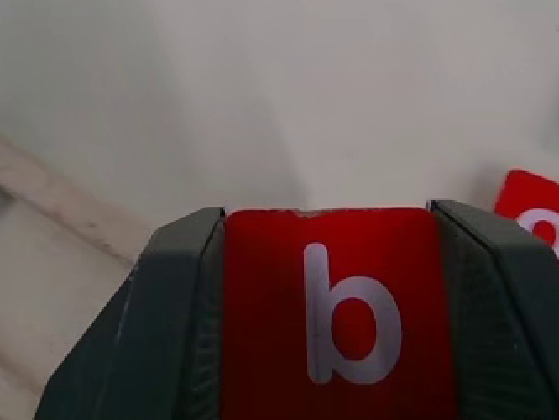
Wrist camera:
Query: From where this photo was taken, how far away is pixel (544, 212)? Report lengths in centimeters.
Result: Around 15.4 cm
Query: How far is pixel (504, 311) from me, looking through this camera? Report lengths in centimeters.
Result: Around 7.0 cm
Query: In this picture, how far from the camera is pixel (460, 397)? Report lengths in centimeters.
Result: Around 9.0 cm
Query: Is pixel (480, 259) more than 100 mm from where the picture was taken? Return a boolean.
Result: False
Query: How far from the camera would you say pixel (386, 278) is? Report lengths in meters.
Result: Around 0.098 m
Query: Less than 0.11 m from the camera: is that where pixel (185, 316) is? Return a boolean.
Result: True
